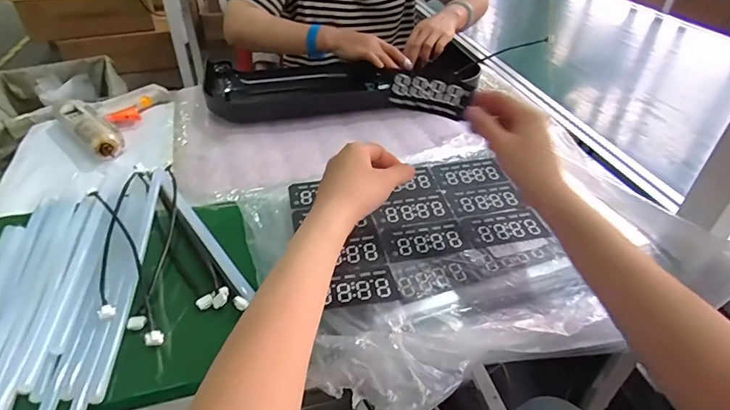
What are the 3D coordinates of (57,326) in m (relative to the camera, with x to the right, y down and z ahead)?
(-0.279, 0.109, 0.404)

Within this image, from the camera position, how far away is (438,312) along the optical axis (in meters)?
0.413

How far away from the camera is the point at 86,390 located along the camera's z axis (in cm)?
37.0

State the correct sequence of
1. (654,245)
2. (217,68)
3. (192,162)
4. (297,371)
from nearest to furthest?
(297,371) < (654,245) < (192,162) < (217,68)

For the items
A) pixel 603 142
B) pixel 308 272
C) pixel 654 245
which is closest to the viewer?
pixel 308 272

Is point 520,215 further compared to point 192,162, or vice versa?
point 192,162

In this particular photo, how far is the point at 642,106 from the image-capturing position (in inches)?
30.68

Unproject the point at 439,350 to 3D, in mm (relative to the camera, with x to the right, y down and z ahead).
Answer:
(62, 119, 368)

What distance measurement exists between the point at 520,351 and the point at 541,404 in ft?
0.878

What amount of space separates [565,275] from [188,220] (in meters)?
0.425

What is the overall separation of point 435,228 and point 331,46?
470 millimetres

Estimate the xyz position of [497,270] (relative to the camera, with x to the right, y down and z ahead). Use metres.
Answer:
(0.138, 0.067, 0.460)

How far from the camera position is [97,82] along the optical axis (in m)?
1.697

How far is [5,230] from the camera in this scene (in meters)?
0.497

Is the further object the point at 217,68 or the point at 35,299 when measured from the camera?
the point at 217,68

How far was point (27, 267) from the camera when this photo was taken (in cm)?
45.3

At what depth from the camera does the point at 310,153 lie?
2.036 ft

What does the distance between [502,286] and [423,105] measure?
0.697 feet

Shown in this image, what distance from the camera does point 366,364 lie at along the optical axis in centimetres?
35.4

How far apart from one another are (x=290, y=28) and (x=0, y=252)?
1.943 ft

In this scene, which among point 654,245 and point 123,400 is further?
point 654,245

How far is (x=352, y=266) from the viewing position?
0.460 m

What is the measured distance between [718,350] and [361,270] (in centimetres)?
29.8
